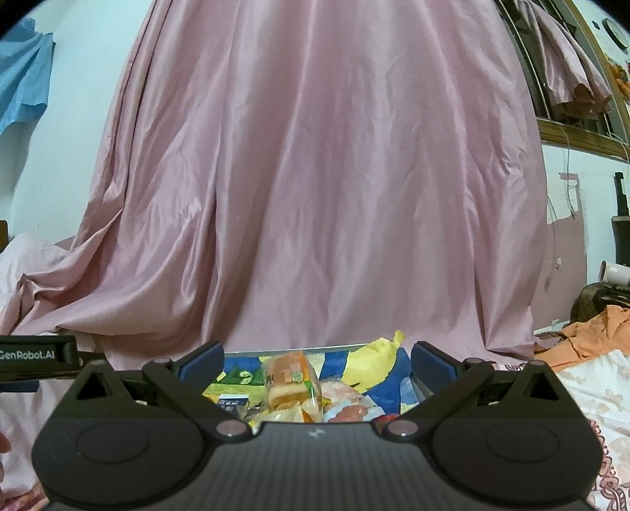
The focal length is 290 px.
[INFO] estimated 3D distance, the surface at <122, 315> to the surface at <301, 143>: 0.495m
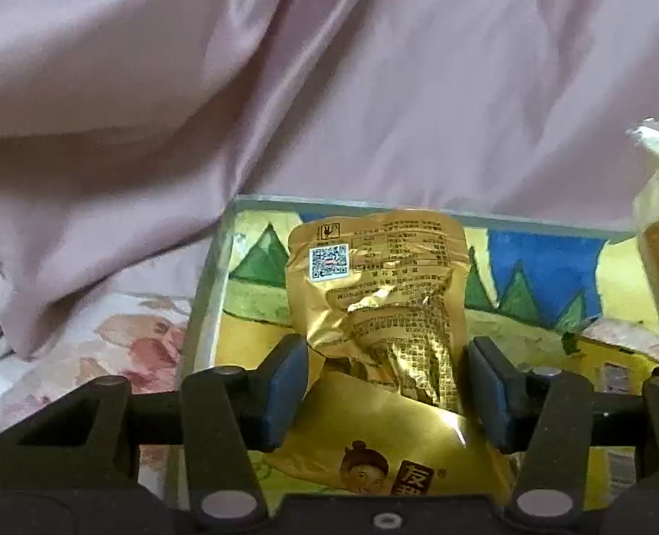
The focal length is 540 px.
[INFO] estimated 3D distance, the surface at <62, 309> to the surface at <30, 169>: 0.086m
